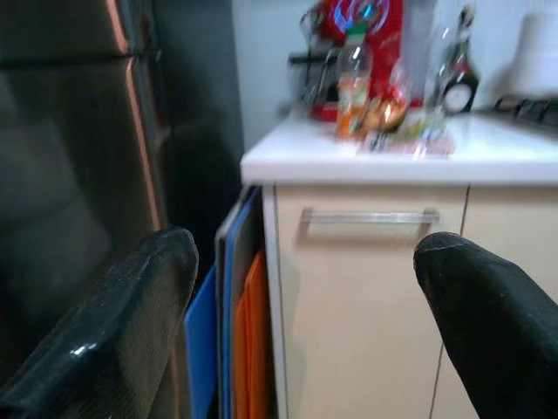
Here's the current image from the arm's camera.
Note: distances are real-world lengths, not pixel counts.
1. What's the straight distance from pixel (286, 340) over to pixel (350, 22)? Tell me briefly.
Around 0.650 m, point to point.
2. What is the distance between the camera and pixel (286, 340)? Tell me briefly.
Approximately 0.672 m.
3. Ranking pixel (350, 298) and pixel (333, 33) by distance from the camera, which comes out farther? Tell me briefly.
Pixel (333, 33) lies farther out.
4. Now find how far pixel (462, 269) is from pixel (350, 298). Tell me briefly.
Just about 0.555 m.
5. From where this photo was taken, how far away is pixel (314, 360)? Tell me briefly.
Depth: 0.689 m.
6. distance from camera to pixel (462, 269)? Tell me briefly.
Looks like 0.081 m.
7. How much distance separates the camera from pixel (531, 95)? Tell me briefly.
The depth is 0.766 m.
